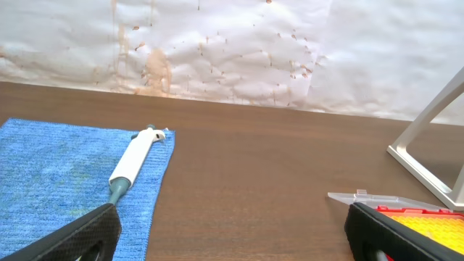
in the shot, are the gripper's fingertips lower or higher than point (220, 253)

Higher

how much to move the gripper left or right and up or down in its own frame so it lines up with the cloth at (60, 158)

Left 26.9 cm, down 12.2 cm

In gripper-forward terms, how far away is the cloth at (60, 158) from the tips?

Approx. 21.3 cm

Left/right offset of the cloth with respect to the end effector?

Left 26.9 cm

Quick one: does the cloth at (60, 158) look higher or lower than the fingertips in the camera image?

Higher

